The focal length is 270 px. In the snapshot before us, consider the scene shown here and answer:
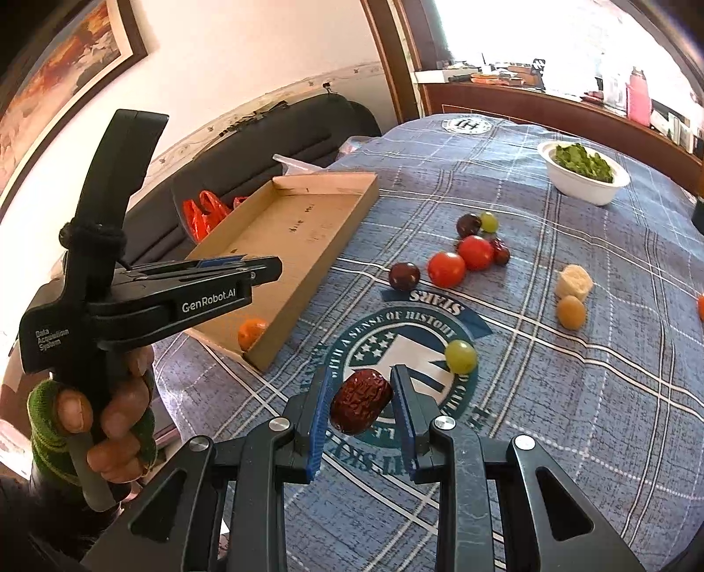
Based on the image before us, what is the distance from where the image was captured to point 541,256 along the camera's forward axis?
0.745ft

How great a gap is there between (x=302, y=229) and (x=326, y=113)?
109.5cm

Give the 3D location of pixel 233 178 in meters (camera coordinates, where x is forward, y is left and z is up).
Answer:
(1.024, 0.560, 0.550)

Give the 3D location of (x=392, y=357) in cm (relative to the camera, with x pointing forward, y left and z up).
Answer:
(20.8, -2.6, -4.3)

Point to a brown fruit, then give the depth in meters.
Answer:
(571, 312), 0.165 meters

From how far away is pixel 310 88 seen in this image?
1.139 m

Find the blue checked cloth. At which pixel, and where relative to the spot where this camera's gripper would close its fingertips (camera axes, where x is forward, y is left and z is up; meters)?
[550, 396], offset (0.018, -0.133, -0.030)

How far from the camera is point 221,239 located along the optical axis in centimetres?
37.1

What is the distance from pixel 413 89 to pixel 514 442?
1667mm

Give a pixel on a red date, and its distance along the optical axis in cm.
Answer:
(361,401), 10.7 cm

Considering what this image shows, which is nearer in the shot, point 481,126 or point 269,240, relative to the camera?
point 269,240

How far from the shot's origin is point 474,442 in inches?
2.60

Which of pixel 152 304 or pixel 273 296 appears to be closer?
pixel 152 304

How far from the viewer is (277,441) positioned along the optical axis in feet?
0.236

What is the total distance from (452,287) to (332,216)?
20.6 cm

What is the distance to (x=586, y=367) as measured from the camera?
14.9 cm

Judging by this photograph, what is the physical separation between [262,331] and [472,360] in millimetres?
169

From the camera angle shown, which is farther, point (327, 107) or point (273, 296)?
point (327, 107)

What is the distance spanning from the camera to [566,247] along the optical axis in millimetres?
222

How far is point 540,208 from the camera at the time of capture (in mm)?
276
